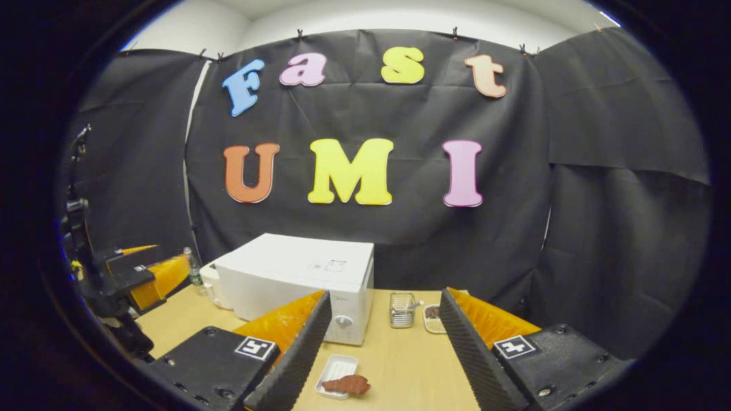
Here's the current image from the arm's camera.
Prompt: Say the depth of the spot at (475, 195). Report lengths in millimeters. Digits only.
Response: 799

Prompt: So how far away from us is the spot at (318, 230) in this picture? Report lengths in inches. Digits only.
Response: 37.1

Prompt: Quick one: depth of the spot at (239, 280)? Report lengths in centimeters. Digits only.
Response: 47.6

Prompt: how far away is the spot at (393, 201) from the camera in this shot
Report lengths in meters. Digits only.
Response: 0.881

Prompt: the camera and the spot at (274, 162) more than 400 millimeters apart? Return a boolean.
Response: True

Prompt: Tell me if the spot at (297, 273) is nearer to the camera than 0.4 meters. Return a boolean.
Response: False

